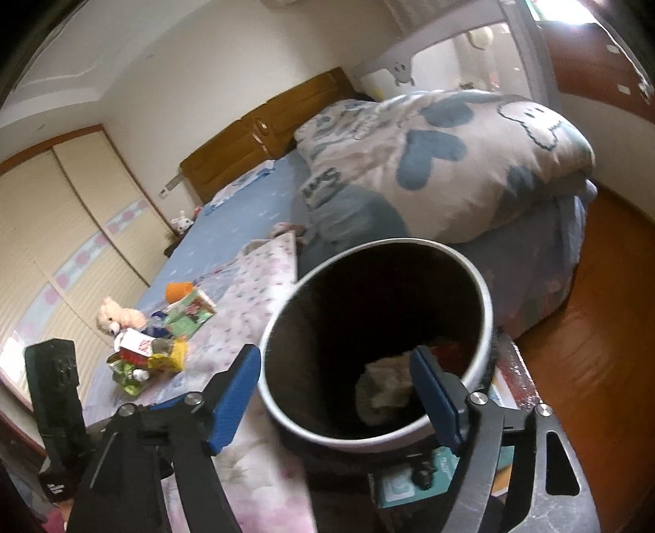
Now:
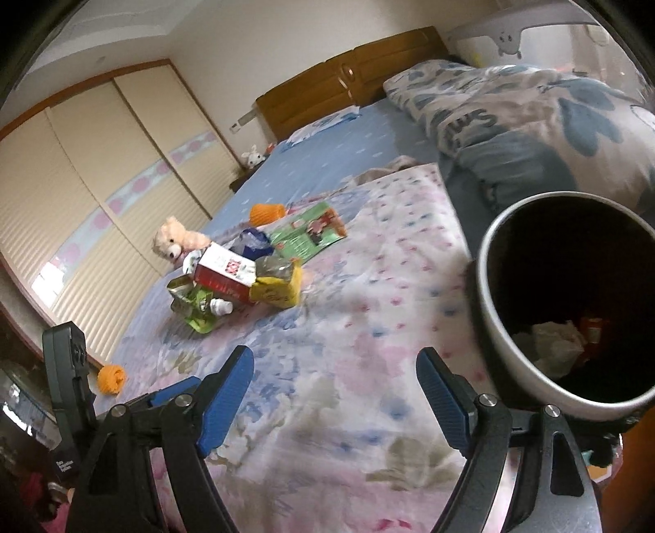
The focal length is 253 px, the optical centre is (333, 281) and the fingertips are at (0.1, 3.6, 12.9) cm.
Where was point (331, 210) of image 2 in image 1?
[199, 296]
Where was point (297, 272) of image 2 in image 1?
[179, 347]
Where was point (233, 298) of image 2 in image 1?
[148, 368]
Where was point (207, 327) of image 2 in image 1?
[137, 391]
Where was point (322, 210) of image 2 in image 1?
[193, 297]
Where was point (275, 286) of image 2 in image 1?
[163, 359]
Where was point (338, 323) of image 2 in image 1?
[200, 381]
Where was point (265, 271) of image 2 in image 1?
[157, 349]
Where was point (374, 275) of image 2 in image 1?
[222, 344]
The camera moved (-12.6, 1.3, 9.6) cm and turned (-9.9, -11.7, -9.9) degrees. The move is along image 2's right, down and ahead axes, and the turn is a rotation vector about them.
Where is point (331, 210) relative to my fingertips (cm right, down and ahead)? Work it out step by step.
Same point in image 1: (199, 296)
Lens distortion: too large to triangulate
Depth by eye: about 28.5 cm
Right of the camera: about -0.2 cm
Down from the camera: about -8.2 cm
Offset = (right, down, depth) - fingertips = (-0.2, -8.2, 28.5) - (0.1, 3.6, 12.9) = (-0.3, -11.8, 15.6) cm
Is that point where the fingertips would close? no
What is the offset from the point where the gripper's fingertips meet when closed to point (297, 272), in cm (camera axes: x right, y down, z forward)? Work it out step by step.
Same point in image 1: (179, 347)
Lens distortion: too large to triangulate
Depth by eye: about 25.9 cm
Right of the camera = (x - centre x) * depth / focal length = (297 - 333) * 25.9 / 253 = -3.7 cm
Down from the camera = (y - centre y) * depth / focal length = (272 - 281) * 25.9 / 253 = -0.9 cm
Offset = (right, down, depth) - fingertips = (-3.7, -0.9, 25.9) - (0.1, 3.6, 12.9) = (-3.8, -4.5, 13.0) cm
Is that point where the fingertips would close? no
